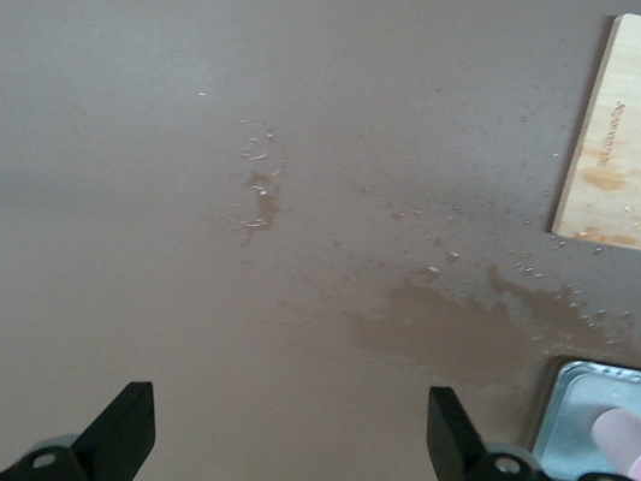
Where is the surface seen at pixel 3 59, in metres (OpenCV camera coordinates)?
(-0.343, -0.196, 0.498)

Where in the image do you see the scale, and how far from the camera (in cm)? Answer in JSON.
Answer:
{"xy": [588, 404], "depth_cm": 55.3}

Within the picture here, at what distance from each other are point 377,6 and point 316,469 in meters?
0.571

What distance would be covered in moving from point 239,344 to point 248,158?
22.8 cm

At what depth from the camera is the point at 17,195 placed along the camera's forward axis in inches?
20.97

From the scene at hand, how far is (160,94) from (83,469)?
0.465 m

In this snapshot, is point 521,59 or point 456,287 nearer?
point 521,59

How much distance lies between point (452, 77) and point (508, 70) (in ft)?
0.198

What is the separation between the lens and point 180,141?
1.702ft

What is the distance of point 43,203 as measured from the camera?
535mm

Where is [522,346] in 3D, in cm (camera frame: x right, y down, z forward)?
(25.1, 13.2, 57.8)

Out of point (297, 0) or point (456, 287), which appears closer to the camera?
point (297, 0)

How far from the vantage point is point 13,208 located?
0.536 m

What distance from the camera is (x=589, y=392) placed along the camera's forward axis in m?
0.550

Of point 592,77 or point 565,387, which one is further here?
point 565,387

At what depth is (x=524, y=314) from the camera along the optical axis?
22.35 inches

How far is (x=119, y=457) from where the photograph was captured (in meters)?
0.126

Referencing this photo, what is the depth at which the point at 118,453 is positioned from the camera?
125 mm
